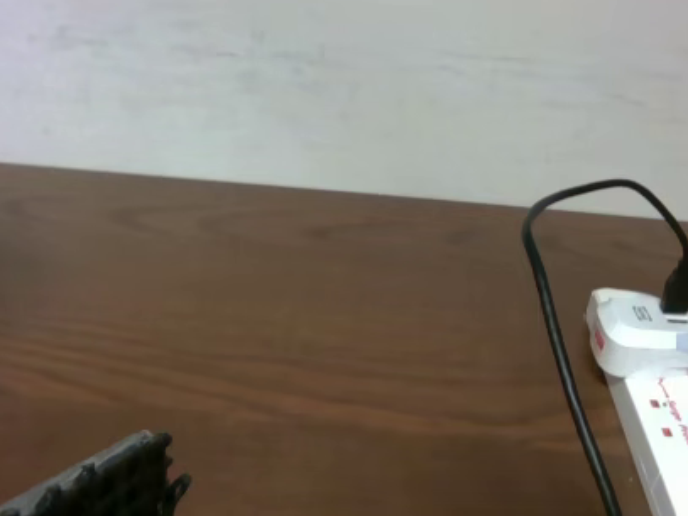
### What's the left-right separation from the fingertips to the white plug at (646, 329)? Tell me briefly.
13.1cm right, more or less.

### What's the approach distance from the fingertips to the white plug at (646, 329)? Tell me briefly.
Close to 21.8cm.

